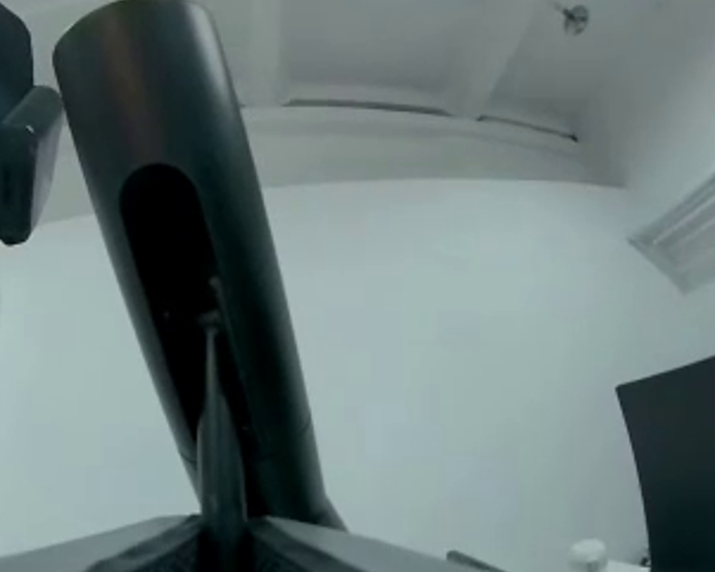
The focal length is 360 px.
Q1. hey which is further back, pixel column 438, row 539 or pixel column 86, row 459
Options: pixel column 438, row 539 | pixel column 86, row 459
A1. pixel column 438, row 539

Q2. So how far away from us is pixel column 454, row 340 in this picture?
Options: 16.1 ft | 5.5 ft | 27.5 ft | 9.4 ft
A2. 5.5 ft

Q3. How far apart, point to point, are pixel column 440, row 136 and pixel column 438, row 539?
Options: 4.3 ft | 14.5 ft | 26.5 ft | 7.9 ft
A3. 7.9 ft

Q4. Determine whether pixel column 29, row 501 or pixel column 397, row 112 is closer to the camera.
Options: pixel column 397, row 112 | pixel column 29, row 501
A4. pixel column 29, row 501

Q5. Where along the depth axis is pixel column 440, row 136, counting from the camera?
Options: 5.5 ft | 8.5 ft
A5. 8.5 ft

Q6. Is pixel column 426, row 371 less than 4 ft from the camera?
Options: No | Yes
A6. No

Q7. Can you estimate how far pixel column 29, row 501 is from pixel column 86, row 459?
Options: 0.5 ft | 0.7 ft | 1.1 ft | 0.3 ft
A7. 1.1 ft

